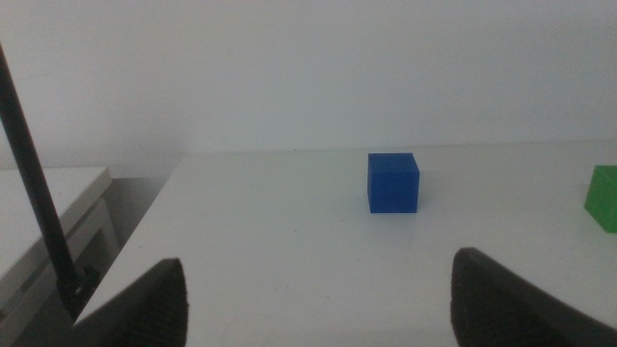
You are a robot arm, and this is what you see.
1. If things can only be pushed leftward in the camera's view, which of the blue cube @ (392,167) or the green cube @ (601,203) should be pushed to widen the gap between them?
the blue cube
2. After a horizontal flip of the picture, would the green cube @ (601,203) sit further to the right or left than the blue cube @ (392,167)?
left
